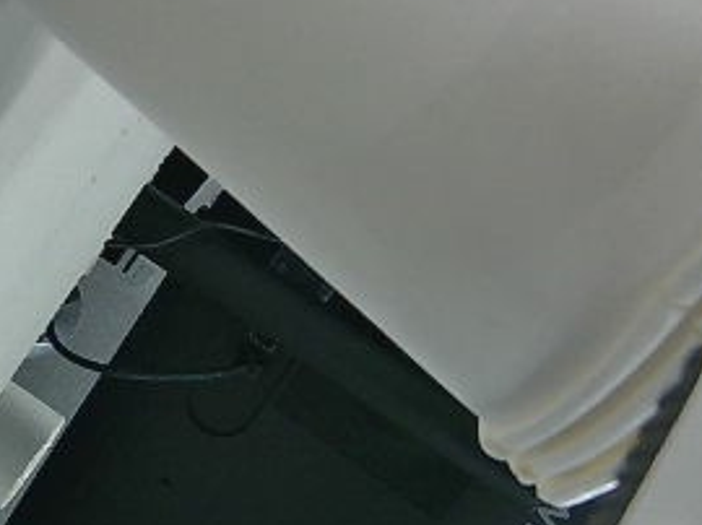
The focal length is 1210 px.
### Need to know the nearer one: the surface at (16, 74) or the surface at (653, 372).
surface at (653, 372)

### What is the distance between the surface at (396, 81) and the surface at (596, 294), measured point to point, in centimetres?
3.5

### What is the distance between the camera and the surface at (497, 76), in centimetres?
15.0

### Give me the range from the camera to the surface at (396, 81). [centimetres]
15.3

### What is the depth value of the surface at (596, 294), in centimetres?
15.1

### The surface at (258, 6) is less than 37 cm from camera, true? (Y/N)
Y

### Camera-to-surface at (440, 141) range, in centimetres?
15.2

